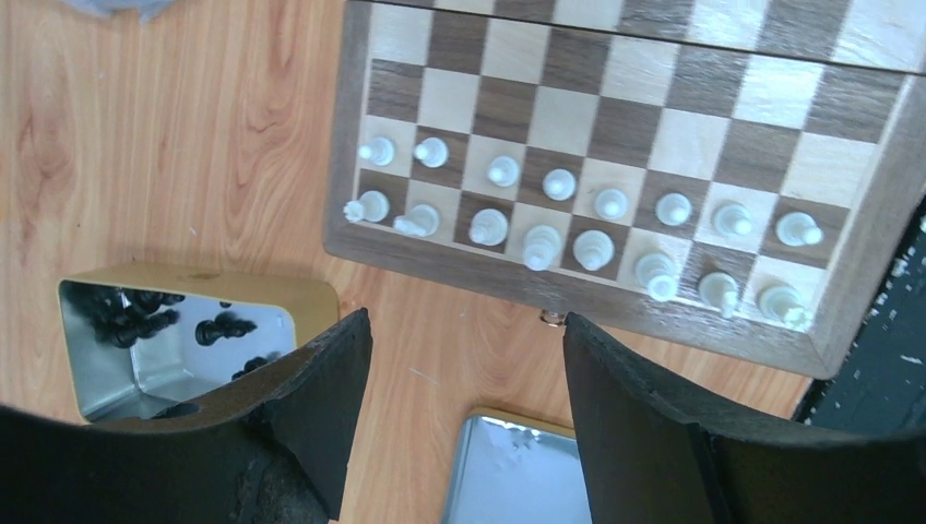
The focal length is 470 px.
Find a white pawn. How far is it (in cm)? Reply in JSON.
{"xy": [798, 231], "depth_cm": 20.8}
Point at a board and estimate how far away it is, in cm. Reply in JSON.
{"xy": [773, 133], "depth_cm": 21.6}
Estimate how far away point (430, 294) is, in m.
0.31
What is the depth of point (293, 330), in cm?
27.8
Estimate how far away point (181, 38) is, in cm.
31.0
